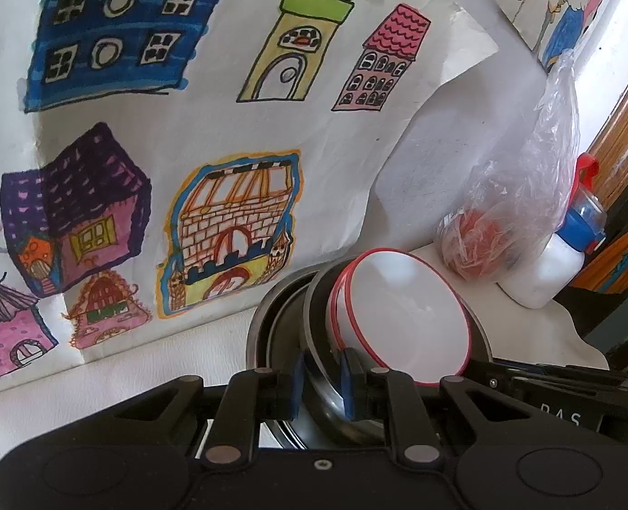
<question>What's the distance from my viewpoint to the surface at (192, 31)?</question>
<answer>8.5 centimeters</answer>
<question>What's the distance from my viewpoint to the surface at (330, 256)?</question>
<answer>24.0 centimeters</answer>
<question>What's the distance from my viewpoint to the surface at (527, 100)?</question>
<answer>25.2 centimeters</answer>
<question>What's the distance from my viewpoint to the surface at (315, 64)?</question>
<answer>12.5 centimeters</answer>
<question>What's the distance from my viewpoint to the surface at (386, 244)?</question>
<answer>31.4 centimeters</answer>
<question>What's the distance from my viewpoint to the surface at (587, 352)?</question>
<answer>34.8 centimeters</answer>
<question>In this picture, how far from the camera is the surface at (290, 283)?</question>
<answer>21.9 centimeters</answer>
<question>Quick check: how far is the surface at (527, 100) from the surface at (315, 64)?</question>
<answer>24.9 centimeters</answer>
